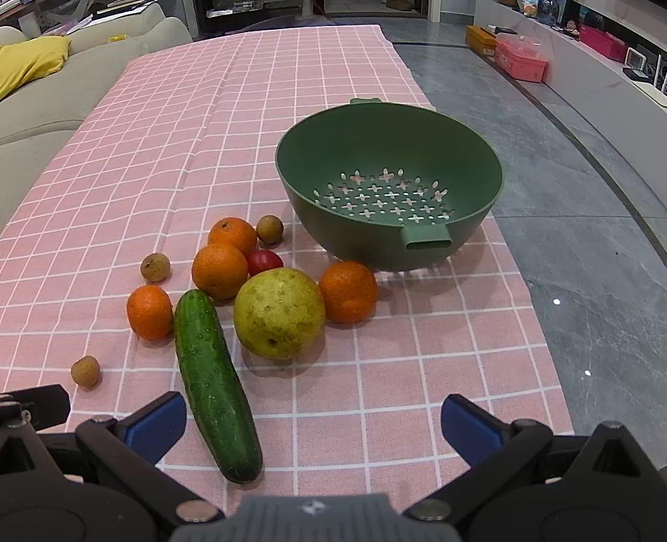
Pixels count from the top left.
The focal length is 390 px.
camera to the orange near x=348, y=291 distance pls 288 mm
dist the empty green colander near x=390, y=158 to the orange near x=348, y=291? 199 mm
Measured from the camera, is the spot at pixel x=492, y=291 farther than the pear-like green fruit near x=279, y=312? Yes
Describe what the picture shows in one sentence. A gripper reaches over a table with a pink checked cloth, holding a green colander, a cucumber and assorted round fruits.
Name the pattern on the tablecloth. White grid lines on pink
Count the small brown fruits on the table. There are three small brown fruits.
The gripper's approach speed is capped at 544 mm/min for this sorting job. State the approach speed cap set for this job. 544 mm/min
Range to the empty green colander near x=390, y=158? 421 mm
